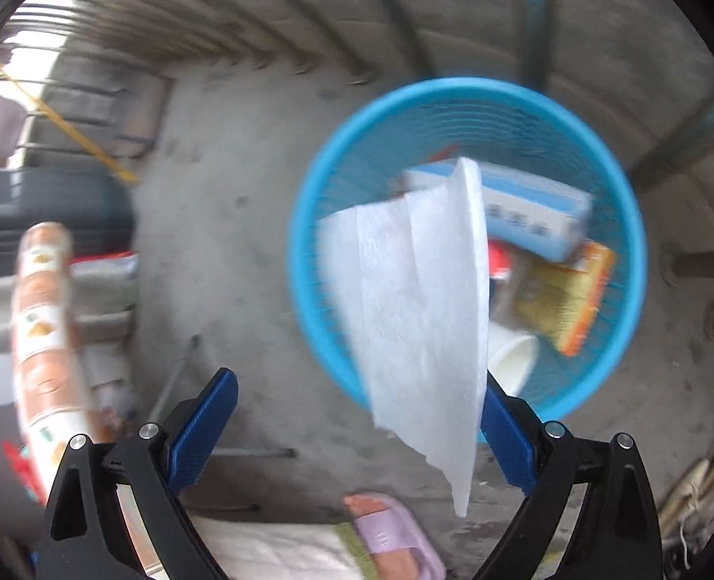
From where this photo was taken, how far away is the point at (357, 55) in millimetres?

364 mm

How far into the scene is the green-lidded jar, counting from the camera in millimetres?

not in view

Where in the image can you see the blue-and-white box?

(532, 210)

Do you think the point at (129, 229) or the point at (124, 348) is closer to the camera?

the point at (129, 229)

